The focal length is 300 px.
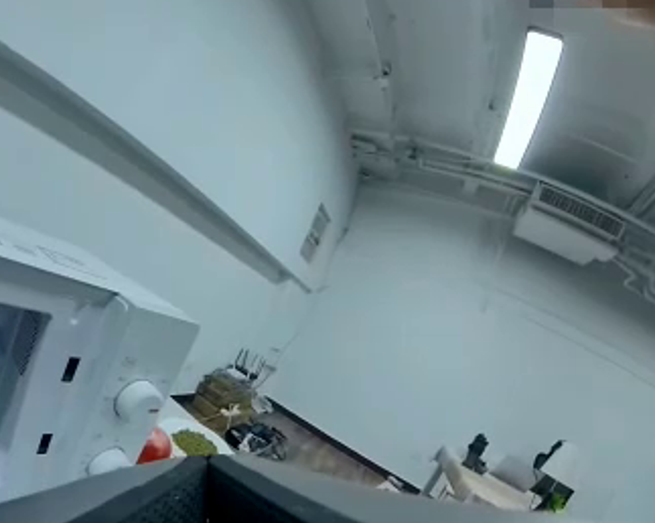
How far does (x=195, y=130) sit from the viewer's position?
1384 mm

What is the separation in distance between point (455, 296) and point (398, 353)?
84.3 centimetres

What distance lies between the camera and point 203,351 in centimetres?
221.4

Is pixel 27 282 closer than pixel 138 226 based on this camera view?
Yes

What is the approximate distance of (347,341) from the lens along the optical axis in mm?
3441

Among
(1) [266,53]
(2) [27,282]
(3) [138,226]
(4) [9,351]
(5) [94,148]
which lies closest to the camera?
(2) [27,282]

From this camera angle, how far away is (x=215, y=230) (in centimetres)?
196.3

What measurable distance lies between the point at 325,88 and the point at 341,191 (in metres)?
1.158

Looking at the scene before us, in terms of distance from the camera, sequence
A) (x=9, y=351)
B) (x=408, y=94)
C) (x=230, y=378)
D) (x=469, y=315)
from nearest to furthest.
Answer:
(x=9, y=351)
(x=230, y=378)
(x=408, y=94)
(x=469, y=315)

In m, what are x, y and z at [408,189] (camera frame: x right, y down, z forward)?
(0.977, -0.850, 3.876)

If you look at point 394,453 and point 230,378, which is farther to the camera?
point 394,453

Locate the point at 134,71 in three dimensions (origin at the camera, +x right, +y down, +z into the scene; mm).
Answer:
(-691, -810, 991)

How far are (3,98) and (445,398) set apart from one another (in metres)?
3.930

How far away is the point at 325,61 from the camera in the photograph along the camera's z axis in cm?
239.1

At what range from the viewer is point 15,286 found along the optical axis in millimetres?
122

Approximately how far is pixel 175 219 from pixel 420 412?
9.751ft

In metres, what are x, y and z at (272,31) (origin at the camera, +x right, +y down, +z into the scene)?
(-0.221, -1.420, 1.715)

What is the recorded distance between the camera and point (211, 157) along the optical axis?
1.536 metres

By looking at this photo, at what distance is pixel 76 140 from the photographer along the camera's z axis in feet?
3.123

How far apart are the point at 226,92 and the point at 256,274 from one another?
150.7 centimetres

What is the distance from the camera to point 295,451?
2494 mm

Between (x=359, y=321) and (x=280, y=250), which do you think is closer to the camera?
(x=280, y=250)

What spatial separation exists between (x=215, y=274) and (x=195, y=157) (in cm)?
93.0
